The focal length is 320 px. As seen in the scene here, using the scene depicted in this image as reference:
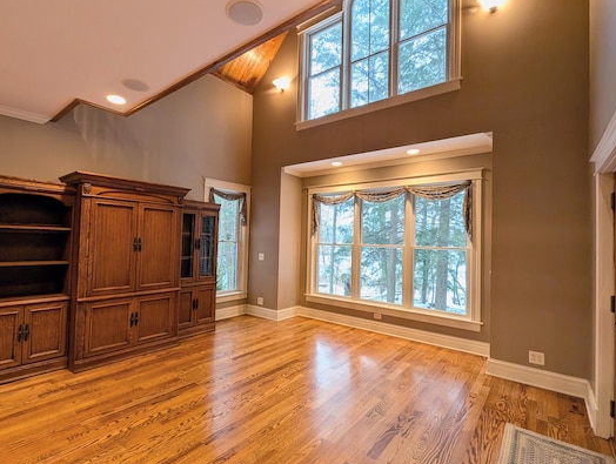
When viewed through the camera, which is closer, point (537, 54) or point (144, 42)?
point (144, 42)

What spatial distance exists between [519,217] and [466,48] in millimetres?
2069

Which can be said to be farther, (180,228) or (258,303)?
(258,303)

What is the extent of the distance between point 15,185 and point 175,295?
203 cm

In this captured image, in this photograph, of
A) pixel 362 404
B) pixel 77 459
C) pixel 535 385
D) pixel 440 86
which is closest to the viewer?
pixel 77 459

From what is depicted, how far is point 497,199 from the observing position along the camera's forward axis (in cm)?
365

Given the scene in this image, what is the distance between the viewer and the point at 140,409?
2.48 metres

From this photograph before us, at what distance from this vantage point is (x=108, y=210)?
3351 mm

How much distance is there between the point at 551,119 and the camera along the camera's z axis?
3.43 meters

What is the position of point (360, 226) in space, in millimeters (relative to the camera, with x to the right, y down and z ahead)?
(820, -93, 5336)

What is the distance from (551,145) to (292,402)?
3.50 meters

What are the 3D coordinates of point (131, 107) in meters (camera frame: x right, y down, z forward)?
(-1.81, -1.27, 3.15)

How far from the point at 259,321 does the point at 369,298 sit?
1840 mm

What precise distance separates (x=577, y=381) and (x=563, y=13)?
11.6 feet

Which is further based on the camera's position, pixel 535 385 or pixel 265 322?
pixel 265 322

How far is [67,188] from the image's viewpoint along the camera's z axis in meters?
3.22

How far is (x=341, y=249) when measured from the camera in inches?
218

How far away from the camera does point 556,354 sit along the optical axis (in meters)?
3.33

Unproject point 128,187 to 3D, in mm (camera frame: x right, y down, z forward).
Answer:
(-2045, -506, 3502)

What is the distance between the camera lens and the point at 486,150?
4.25 metres

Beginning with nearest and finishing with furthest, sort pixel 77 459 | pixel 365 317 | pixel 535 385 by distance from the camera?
pixel 77 459 < pixel 535 385 < pixel 365 317

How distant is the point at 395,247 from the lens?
497cm

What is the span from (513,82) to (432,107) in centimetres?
82
